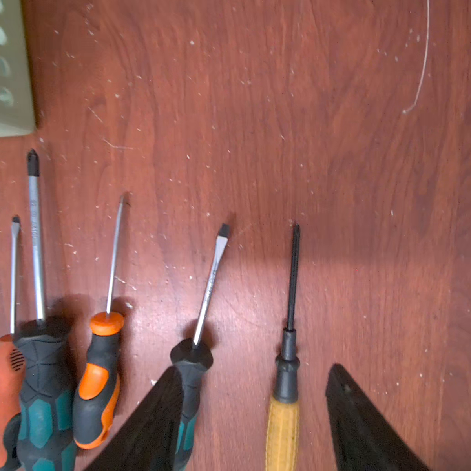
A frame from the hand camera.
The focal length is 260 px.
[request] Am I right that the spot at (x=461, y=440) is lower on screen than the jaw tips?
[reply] yes
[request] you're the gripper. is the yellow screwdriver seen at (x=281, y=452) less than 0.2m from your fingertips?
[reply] yes
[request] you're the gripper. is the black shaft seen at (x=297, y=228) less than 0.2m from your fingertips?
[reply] yes
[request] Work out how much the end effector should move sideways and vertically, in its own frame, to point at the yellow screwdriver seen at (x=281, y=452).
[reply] right 0.013m / down 0.111m
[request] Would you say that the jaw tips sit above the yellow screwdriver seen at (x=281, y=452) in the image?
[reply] yes
